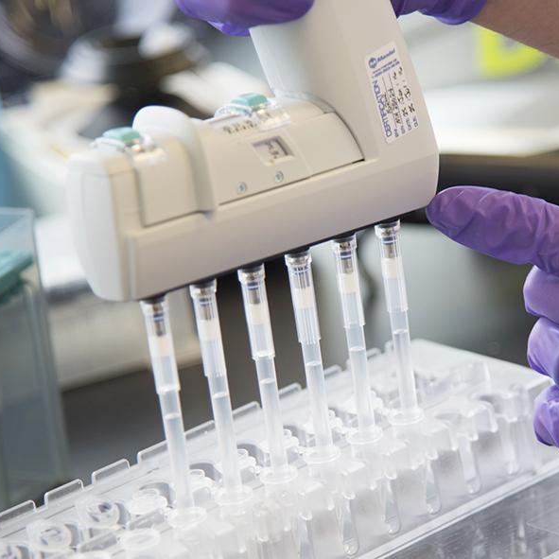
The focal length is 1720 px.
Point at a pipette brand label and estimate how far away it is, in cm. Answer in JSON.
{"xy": [392, 93], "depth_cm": 62.7}
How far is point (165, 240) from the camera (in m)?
0.577
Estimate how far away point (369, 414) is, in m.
0.672
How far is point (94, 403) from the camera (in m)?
0.858
